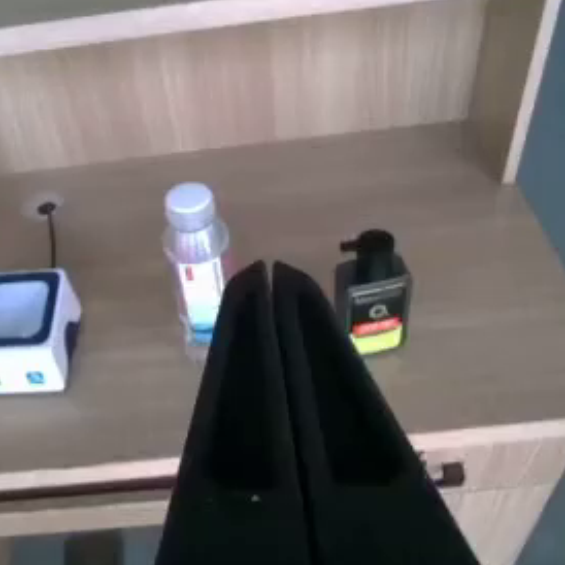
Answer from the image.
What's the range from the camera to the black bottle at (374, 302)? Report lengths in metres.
Estimated at 0.60m.
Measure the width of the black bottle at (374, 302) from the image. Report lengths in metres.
Looks like 0.07m.
